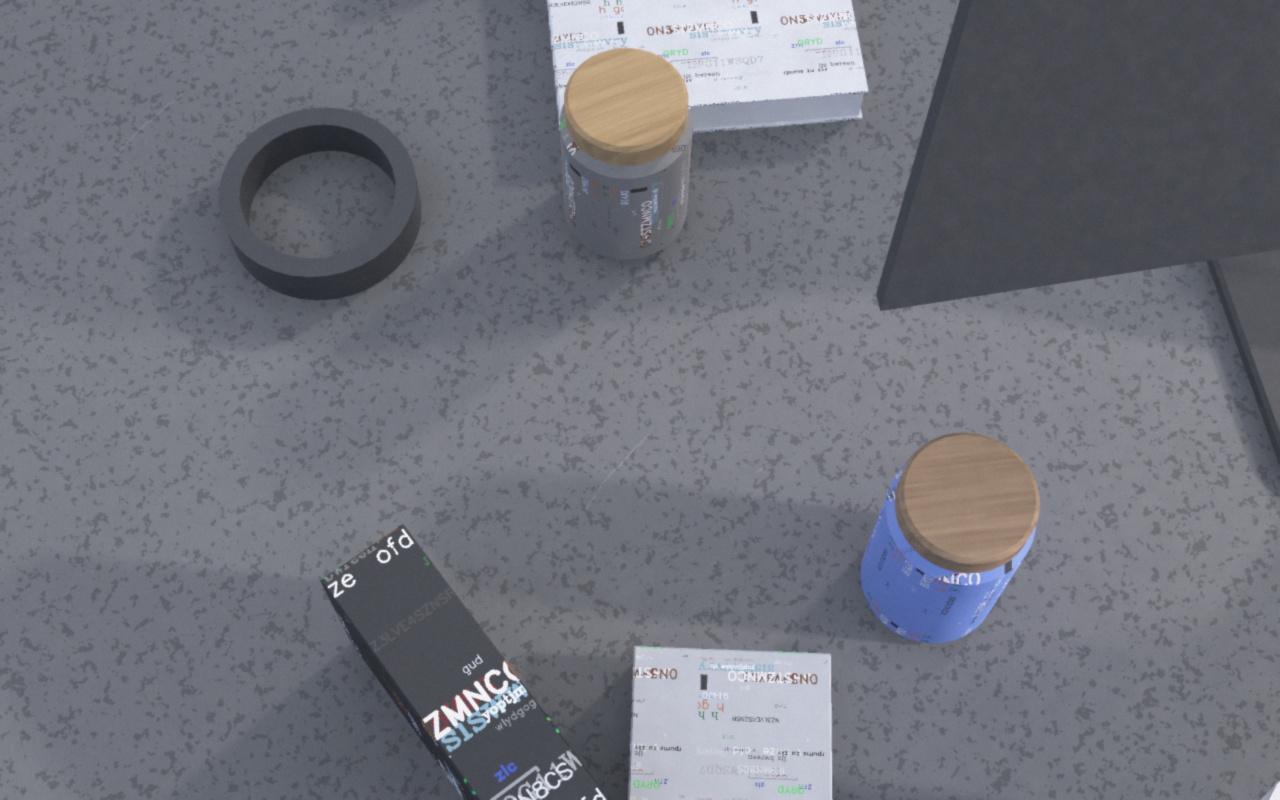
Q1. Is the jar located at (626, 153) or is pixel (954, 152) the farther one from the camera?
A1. The jar located at (626, 153).

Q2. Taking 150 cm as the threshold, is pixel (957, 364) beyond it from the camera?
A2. Nope.

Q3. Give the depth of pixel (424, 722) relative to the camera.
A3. Roughly 66.8 cm.

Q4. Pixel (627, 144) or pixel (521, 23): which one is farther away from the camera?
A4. Pixel (521, 23).

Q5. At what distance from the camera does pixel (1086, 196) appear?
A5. Roughly 64.9 cm.

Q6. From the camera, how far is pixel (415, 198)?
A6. Roughly 84.0 cm.

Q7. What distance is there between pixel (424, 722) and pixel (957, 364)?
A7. Roughly 32.1 cm.

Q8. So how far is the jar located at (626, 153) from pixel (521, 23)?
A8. Roughly 18.3 cm.

